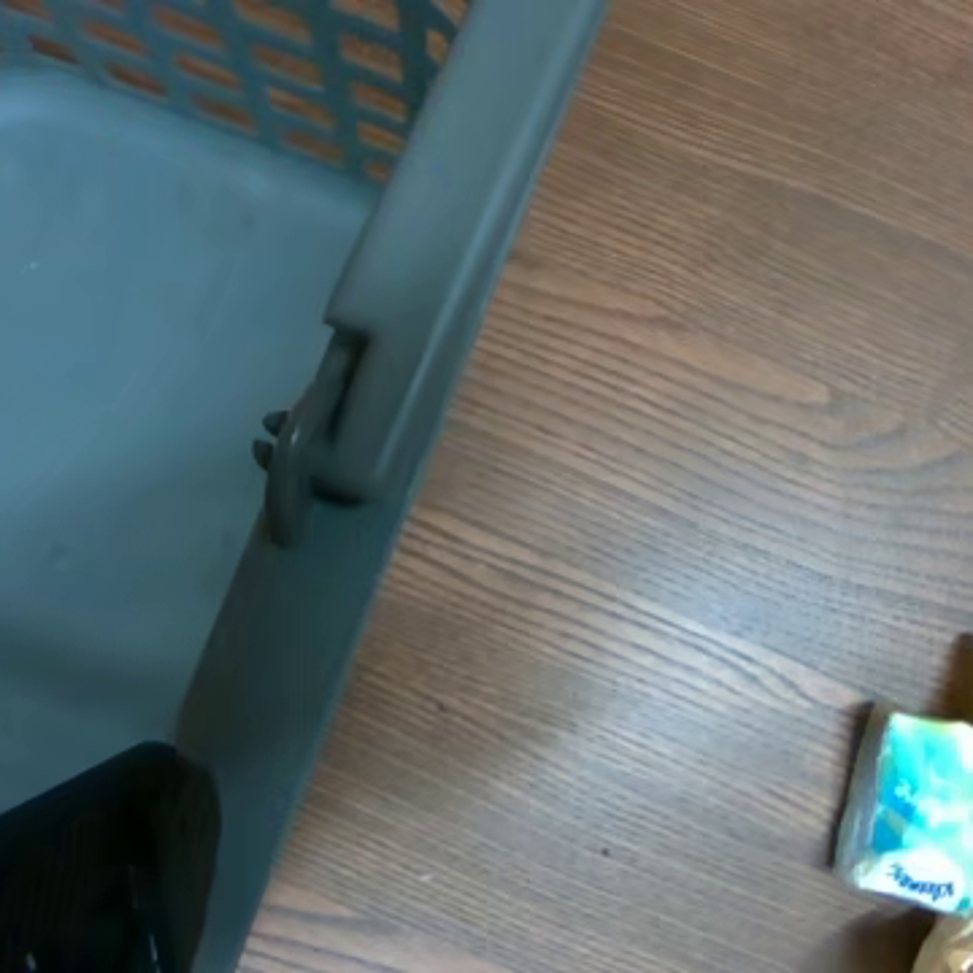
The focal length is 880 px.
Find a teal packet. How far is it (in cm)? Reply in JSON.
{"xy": [920, 822], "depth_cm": 35.0}
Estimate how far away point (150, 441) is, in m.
0.340
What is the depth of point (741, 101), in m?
0.421
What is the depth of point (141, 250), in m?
0.349
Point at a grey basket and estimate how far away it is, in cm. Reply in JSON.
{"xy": [85, 187], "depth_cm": 34.8}
